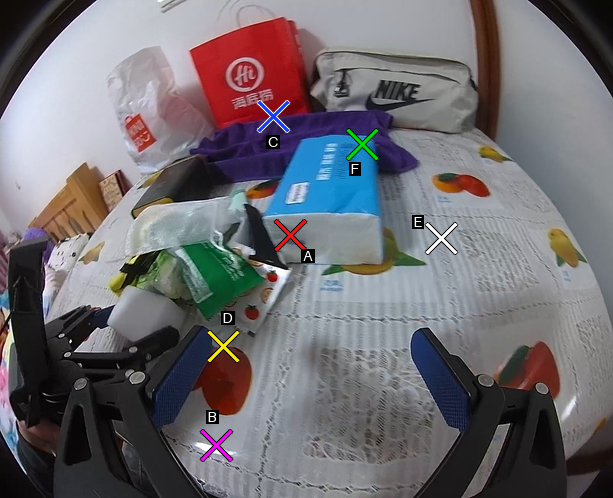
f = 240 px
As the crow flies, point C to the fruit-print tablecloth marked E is 454mm.
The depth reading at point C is 460mm.
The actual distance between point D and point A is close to 103mm.
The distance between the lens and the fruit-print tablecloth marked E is 200mm.
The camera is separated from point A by 185mm.
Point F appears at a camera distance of 225mm.
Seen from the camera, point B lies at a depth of 115mm.
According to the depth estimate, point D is 167mm from the camera.
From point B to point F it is 298mm.
